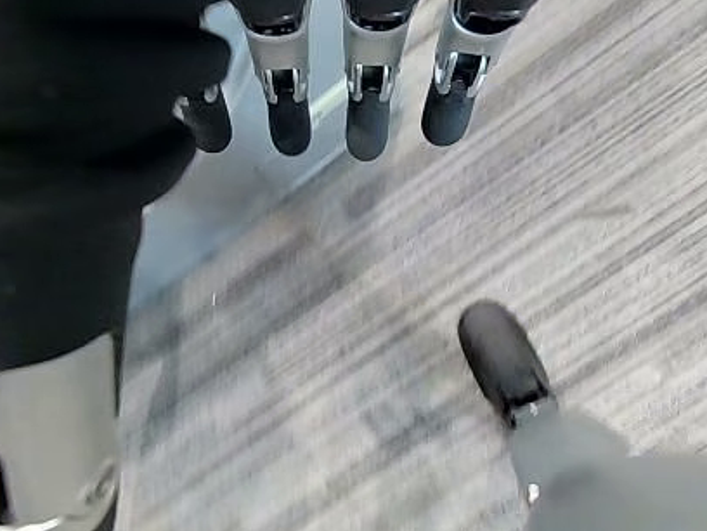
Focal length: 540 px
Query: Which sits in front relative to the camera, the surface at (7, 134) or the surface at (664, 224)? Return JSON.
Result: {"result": "surface at (7, 134)"}
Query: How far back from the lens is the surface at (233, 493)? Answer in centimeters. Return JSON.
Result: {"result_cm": 60.3}
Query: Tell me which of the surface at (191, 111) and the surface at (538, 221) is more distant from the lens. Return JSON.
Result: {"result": "surface at (538, 221)"}
